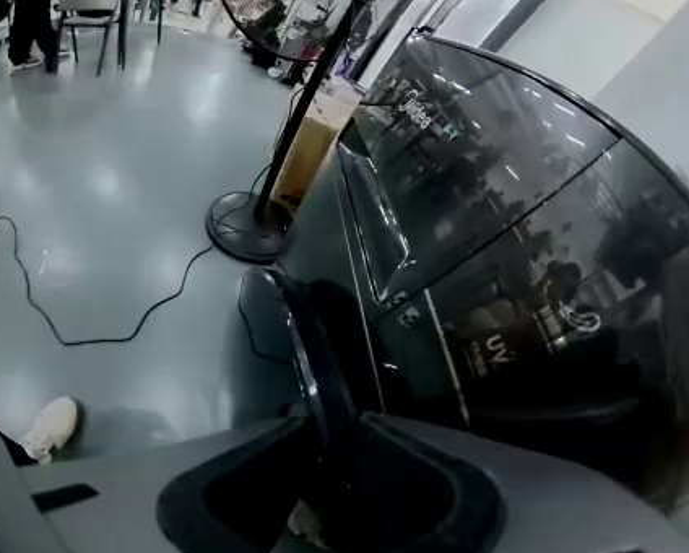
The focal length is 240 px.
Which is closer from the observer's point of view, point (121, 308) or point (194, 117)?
point (121, 308)

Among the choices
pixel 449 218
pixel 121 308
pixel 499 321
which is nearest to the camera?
pixel 499 321

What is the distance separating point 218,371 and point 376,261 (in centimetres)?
74.4

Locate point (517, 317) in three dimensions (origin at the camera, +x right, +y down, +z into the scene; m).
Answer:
(0.053, 0.012, 0.066)

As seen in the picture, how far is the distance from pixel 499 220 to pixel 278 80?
3.40 metres

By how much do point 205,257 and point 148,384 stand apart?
0.50 meters

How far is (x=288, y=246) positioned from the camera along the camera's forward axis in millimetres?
310

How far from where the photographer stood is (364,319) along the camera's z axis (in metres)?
0.13

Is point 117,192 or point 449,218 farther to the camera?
point 117,192

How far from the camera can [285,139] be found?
29.95 inches

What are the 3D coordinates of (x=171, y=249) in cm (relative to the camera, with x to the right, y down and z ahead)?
(-64.8, -11.1, 80.7)

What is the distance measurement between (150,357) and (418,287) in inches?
32.04

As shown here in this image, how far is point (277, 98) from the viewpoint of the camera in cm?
210.0

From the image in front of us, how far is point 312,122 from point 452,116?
983 millimetres

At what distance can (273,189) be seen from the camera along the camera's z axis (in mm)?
1130

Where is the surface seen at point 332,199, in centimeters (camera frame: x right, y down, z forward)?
(-1.0, -6.7, 21.0)

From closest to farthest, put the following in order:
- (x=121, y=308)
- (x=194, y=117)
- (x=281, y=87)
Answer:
(x=121, y=308), (x=194, y=117), (x=281, y=87)

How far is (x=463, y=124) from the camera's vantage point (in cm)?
9.9

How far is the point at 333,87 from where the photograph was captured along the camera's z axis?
4.126 feet

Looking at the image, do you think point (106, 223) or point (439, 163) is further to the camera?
point (106, 223)

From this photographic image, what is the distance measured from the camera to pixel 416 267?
108 millimetres

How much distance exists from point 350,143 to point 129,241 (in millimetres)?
952

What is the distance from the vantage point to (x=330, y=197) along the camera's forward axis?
0.22m
